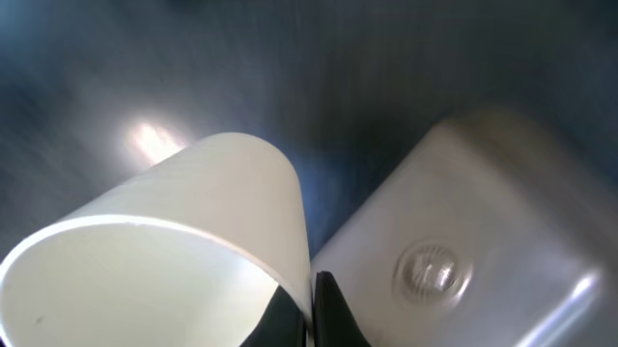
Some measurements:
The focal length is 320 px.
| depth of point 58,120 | 27.9cm. |
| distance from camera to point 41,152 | 28.4cm. |
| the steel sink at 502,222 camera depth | 30.5cm. |
